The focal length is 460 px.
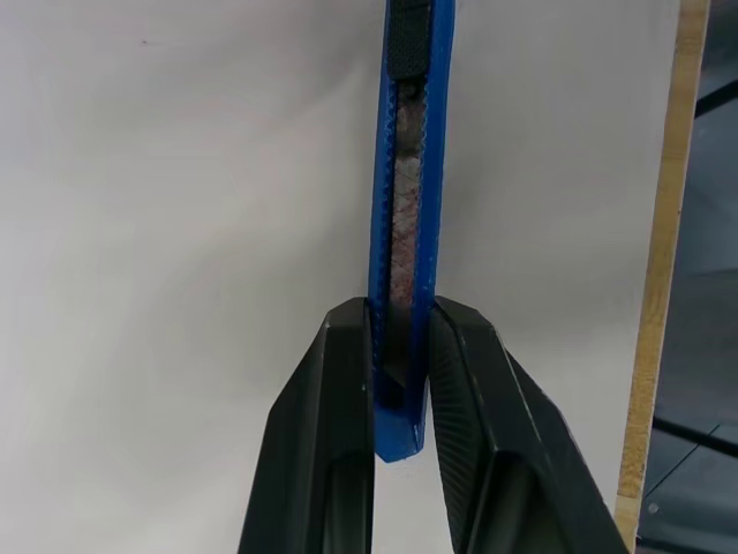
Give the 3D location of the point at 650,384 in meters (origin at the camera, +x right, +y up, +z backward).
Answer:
(0.064, -0.024, -0.102)

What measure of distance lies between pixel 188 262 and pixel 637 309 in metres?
0.104

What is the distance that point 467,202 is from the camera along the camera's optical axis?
103 millimetres

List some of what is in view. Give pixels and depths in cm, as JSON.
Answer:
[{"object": "blue cutter", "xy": [408, 174], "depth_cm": 8.9}]

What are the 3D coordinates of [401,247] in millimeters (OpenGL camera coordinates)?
(7, 6, -90)

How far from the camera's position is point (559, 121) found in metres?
0.101

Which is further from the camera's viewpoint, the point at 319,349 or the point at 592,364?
the point at 592,364

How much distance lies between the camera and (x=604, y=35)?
0.100 m

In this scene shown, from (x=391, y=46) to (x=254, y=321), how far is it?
6.6cm

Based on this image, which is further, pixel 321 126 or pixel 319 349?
pixel 321 126

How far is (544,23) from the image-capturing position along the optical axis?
10.1cm

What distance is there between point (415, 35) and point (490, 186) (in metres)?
0.036

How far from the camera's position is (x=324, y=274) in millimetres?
105

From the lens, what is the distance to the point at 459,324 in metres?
0.077

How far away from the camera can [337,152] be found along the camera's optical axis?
10.2 cm

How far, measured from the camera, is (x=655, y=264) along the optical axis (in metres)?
0.100
